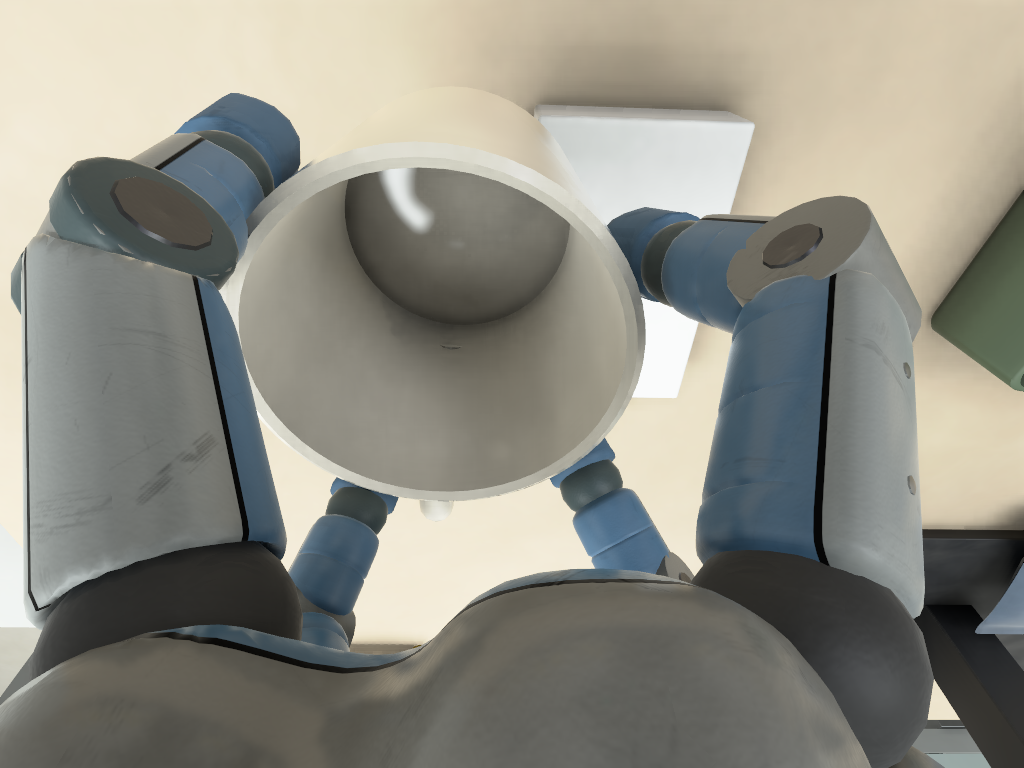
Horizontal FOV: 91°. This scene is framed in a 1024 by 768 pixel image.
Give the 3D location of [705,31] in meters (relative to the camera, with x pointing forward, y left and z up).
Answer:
(0.238, -0.091, 0.166)

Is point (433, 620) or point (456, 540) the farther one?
point (433, 620)

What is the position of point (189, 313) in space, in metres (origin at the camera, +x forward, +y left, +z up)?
(0.062, 0.040, 0.009)

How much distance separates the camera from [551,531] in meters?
0.46

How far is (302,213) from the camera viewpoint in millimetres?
120

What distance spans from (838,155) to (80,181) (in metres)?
0.33

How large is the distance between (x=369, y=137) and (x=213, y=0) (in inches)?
8.60

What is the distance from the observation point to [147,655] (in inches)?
1.50

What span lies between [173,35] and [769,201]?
0.31m

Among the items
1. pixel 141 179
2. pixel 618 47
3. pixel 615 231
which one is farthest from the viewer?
pixel 618 47

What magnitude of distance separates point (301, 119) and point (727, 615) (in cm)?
29.6

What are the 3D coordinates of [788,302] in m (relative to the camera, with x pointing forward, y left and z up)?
(0.069, -0.038, 0.011)

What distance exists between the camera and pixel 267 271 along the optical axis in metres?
0.11

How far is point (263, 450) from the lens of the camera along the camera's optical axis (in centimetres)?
6.3

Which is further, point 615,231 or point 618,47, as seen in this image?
point 618,47

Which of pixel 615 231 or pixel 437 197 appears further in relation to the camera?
pixel 437 197

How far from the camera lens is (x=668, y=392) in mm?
321

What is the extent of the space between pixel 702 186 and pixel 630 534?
0.18 meters

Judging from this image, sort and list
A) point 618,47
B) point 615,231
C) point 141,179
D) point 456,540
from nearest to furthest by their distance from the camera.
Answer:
point 141,179 < point 615,231 < point 618,47 < point 456,540

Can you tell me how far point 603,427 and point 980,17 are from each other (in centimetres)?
29.2

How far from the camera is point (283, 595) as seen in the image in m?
0.05

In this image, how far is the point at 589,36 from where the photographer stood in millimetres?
238

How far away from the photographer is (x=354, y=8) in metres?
0.23
